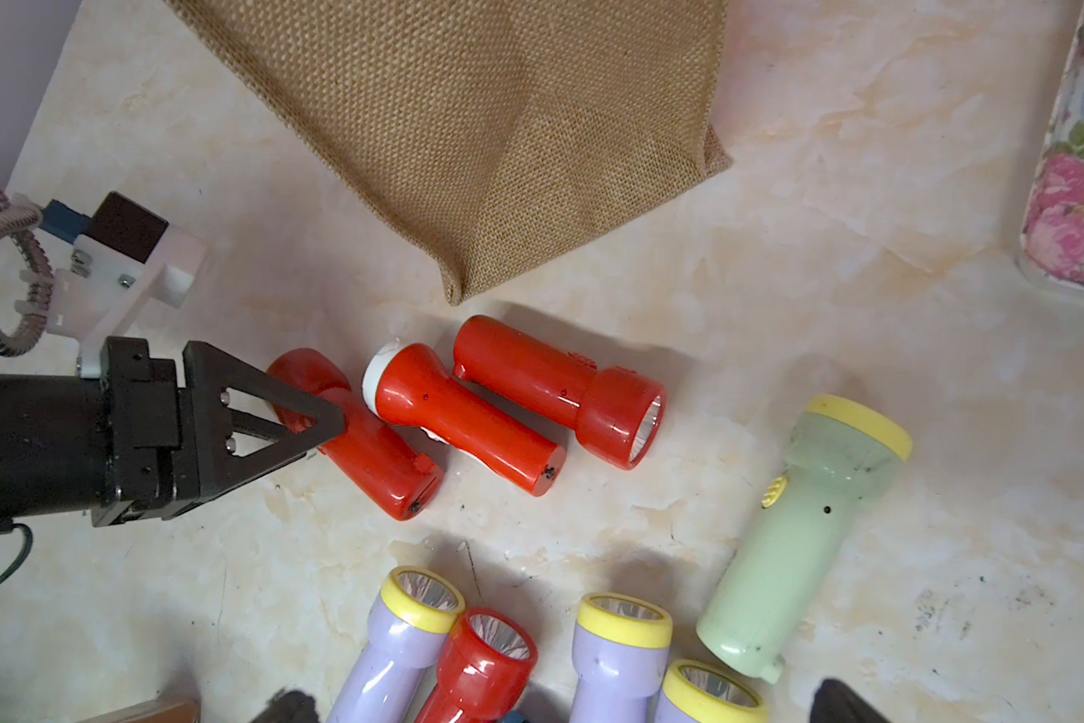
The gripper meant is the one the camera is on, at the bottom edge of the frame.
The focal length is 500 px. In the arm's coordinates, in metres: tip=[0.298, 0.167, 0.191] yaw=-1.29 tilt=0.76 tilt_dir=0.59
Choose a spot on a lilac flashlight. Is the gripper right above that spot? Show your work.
Lilac flashlight: at (624, 629)
Spot straight below the gripper: (652, 632)
Gap right in the picture ≈ -0.012 m
Gap up in the picture ≈ 0.001 m
Picture right, in the arm's axes = (cos(yaw), sin(yaw)) = (cos(-1.29), sin(-1.29)) = (0.277, -0.961)
Picture up, in the arm's axes = (-sin(yaw), cos(yaw)) = (0.961, 0.277)
Move = gap right · picture right + gap up · picture up = -0.012 · (0.277, -0.961) + 0.001 · (0.961, 0.277) = (-0.002, 0.012) m
Target = tip + move = (0.298, 0.167) + (-0.002, 0.012) = (0.296, 0.179) m
Length of the move = √((-0.002)² + 0.012²) = 0.012 m
Lined up (within 0.02 m)? 0.012 < 0.02, so yes
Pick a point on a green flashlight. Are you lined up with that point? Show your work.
Green flashlight: at (849, 448)
Spot straight below the gripper: (652, 632)
Gap right in the picture ≈ 0.088 m
Gap up in the picture ≈ 0.075 m
Picture right, in the arm's axes = (cos(yaw), sin(yaw)) = (cos(-1.29), sin(-1.29)) = (0.277, -0.961)
Picture up, in the arm's axes = (-sin(yaw), cos(yaw)) = (0.961, 0.277)
Move = gap right · picture right + gap up · picture up = 0.088 · (0.277, -0.961) + 0.075 · (0.961, 0.277) = (0.096, -0.064) m
Target = tip + move = (0.298, 0.167) + (0.096, -0.064) = (0.394, 0.103) m
Length of the move = √(0.096² + (-0.064)²) = 0.115 m
Lined up (within 0.02 m)? 0.115 ≥ 0.02, so no
